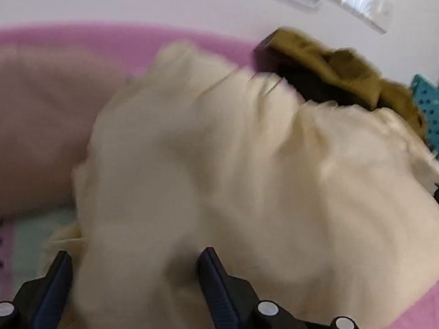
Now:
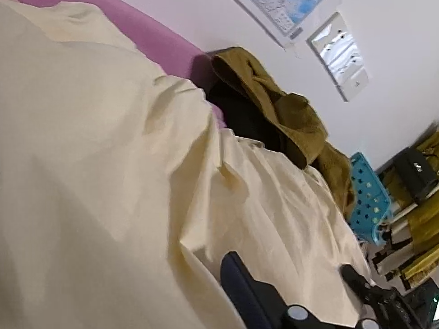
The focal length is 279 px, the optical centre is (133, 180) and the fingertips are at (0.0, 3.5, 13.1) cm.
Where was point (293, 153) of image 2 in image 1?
[359, 101]
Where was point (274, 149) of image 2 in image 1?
[346, 103]
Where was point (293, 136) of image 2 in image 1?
[354, 86]
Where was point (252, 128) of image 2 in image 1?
[320, 91]
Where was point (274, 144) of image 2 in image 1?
[344, 99]
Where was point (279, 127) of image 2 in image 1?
[341, 83]
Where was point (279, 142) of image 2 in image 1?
[345, 96]
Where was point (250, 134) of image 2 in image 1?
[322, 98]
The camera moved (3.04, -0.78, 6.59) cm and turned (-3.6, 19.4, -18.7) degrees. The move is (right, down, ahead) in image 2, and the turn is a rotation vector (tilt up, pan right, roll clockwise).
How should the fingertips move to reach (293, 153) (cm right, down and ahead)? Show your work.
In image 1: (359, 101)
Lens distortion: too large to triangulate
Depth by eye ≈ 29.6 cm
Right of the camera ≈ 19.4 cm
Down from the camera ≈ -3.3 cm
Offset = (right, down, depth) - fingertips = (19.4, -3.3, 29.6) - (0.0, 3.5, 13.1) = (19.4, -6.8, 16.5) cm
Between the fingers? no
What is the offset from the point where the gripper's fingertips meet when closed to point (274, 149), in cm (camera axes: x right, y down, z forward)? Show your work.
In image 1: (346, 103)
Lens distortion: too large to triangulate
Depth by eye ≈ 31.2 cm
Right of the camera ≈ 17.5 cm
Down from the camera ≈ -3.9 cm
Offset = (right, down, depth) - fingertips = (17.5, -3.9, 31.2) - (0.0, 3.5, 13.1) = (17.5, -7.4, 18.1) cm
Between the fingers? no
